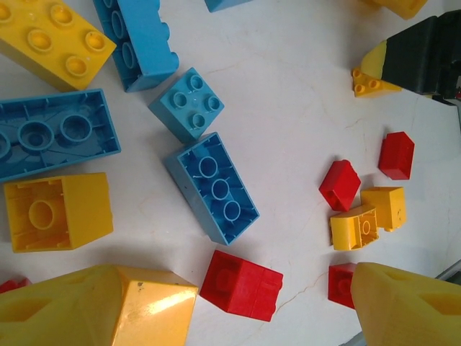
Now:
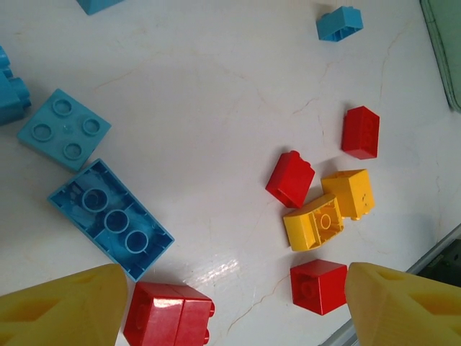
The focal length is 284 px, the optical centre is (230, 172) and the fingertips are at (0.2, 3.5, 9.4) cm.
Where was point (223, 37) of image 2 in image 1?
[301, 50]
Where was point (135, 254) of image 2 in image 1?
[229, 221]
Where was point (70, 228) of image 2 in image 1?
[174, 192]
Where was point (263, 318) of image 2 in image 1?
[304, 307]
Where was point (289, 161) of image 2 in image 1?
[343, 167]
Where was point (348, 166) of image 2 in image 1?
[384, 184]
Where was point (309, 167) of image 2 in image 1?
[356, 177]
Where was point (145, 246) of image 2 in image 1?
[237, 216]
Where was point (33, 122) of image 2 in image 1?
[173, 91]
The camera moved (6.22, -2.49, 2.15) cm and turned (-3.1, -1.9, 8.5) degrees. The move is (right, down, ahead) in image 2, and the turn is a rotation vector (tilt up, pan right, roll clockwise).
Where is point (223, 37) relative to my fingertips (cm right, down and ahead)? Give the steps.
Match in image 1: (301, 50)
Lens distortion: small
With the camera's turn undone = (301, 50) rotated by (3.1, 1.9, -8.5) degrees = (292, 20)
Parallax in x = 292 − 223 = 69 px
Pixels from centre = 292 − 230 = 62 px
Depth = (focal length × move right − pixels from centre × move ahead) ÷ parallax = (284 × 6.22 − 62 × 2.15) ÷ 69 = (1766.48 − 133.3) ÷ 69 = 1633.18 ÷ 69 = 23.7 cm
Right of the camera = (x − centre x) × depth ÷ focal length = (223 − 230) × 23.7 ÷ 284 = -0.6 cm
Down from the camera = (y − centre y) × depth ÷ focal length = (37 − 172) × 23.7 ÷ 284 = -11.3 cm
Offset = (right, down, depth) − fingertips = (-0.6, -11.3, 23.7) − (0.2, 3.5, 9.4) = (-0.8, -14.8, 14.3) cm
Between the fingers? no
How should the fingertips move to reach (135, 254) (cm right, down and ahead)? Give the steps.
Match in image 1: (229, 221)
Lens distortion: small
With the camera's turn undone = (229, 221) rotated by (3.1, 1.9, -8.5) degrees = (244, 204)
Parallax in x = 244 − 135 = 109 px
Pixels from centre = 244 − 230 = 14 px
Depth = (focal length × move right − pixels from centre × move ahead) ÷ parallax = (284 × 6.22 − 14 × 2.15) ÷ 109 = (1766.48 − 30.1) ÷ 109 = 1736.38 ÷ 109 = 15.9 cm
Right of the camera = (x − centre x) × depth ÷ focal length = (135 − 230) × 15.9 ÷ 284 = -5.3 cm
Down from the camera = (y − centre y) × depth ÷ focal length = (254 − 172) × 15.9 ÷ 284 = 4.6 cm
Offset = (right, down, depth) − fingertips = (-5.3, 4.6, 15.9) − (0.2, 3.5, 9.4) = (-5.5, 1.1, 6.5) cm
Between the fingers? no
